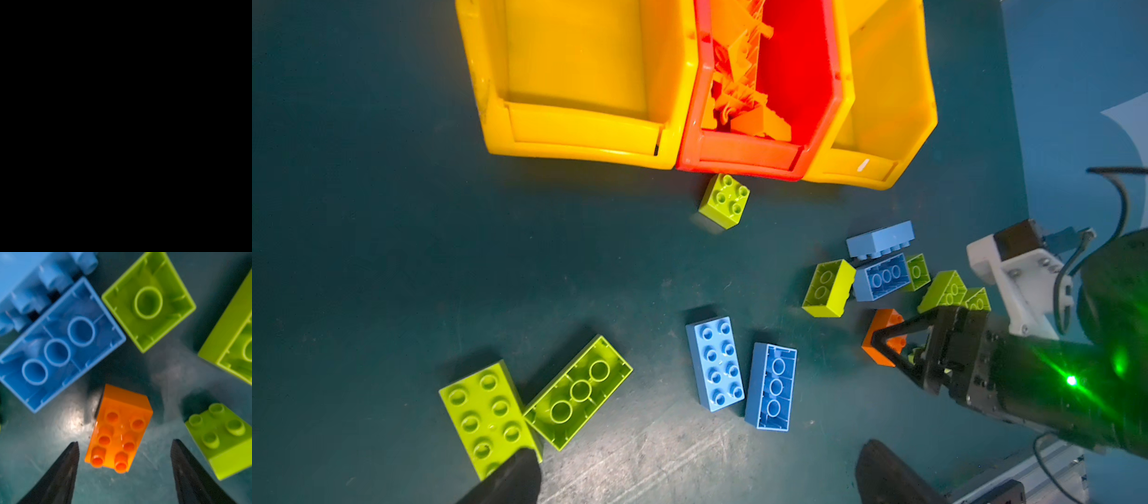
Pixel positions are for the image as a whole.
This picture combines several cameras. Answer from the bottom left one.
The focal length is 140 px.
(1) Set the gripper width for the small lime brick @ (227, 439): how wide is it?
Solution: 3.1 cm
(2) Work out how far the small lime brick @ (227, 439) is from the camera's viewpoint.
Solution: 8.5 cm
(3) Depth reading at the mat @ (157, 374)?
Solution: 10.1 cm
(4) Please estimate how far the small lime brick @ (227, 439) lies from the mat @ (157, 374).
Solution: 5.4 cm
